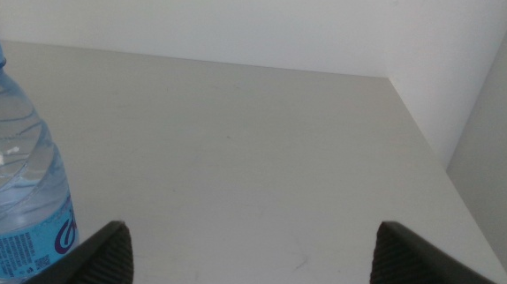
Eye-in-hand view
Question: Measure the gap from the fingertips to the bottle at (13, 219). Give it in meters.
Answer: Approximately 0.156 meters.

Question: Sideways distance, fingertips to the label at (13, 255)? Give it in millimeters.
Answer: 130 millimeters left, more or less.

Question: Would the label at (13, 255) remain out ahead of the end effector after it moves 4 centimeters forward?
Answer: yes

